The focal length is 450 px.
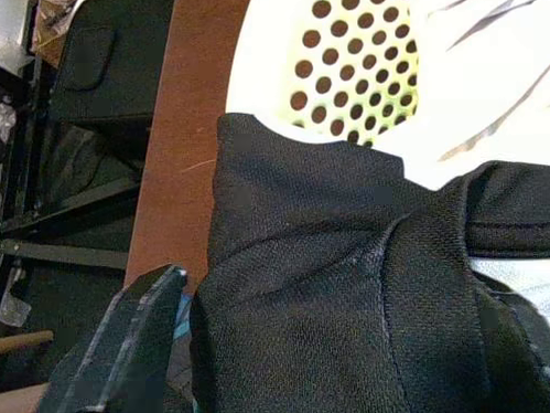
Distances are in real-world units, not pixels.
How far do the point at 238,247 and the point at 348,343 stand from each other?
42 millimetres

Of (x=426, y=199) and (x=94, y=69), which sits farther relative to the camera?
(x=94, y=69)

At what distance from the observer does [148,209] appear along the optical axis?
0.299 meters

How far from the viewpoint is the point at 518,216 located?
10.6 centimetres

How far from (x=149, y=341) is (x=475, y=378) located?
6.3cm

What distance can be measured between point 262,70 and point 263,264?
9.0 centimetres

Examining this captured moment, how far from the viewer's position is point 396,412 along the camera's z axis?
82mm

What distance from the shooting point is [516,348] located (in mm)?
78

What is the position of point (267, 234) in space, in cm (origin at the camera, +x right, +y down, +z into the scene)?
(-0.2, 0.7, 11.7)

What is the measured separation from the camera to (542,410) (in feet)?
0.227

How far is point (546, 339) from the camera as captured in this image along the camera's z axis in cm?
7.6

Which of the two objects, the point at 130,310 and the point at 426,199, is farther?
the point at 426,199

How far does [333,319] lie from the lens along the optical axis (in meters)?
0.095

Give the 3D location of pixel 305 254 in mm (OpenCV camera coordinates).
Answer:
(8, 12, 110)

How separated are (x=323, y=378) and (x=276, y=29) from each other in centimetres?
13.6

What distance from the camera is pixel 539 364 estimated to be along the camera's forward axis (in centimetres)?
7.2

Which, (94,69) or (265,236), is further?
(94,69)

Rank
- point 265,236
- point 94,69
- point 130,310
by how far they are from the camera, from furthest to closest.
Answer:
point 94,69
point 265,236
point 130,310

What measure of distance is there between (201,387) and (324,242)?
45 millimetres

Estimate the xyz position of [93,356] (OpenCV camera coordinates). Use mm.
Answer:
(-30, 25, 74)

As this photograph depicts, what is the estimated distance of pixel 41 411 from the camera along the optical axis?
0.066 meters

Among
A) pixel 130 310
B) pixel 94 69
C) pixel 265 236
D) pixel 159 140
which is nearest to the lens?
pixel 130 310
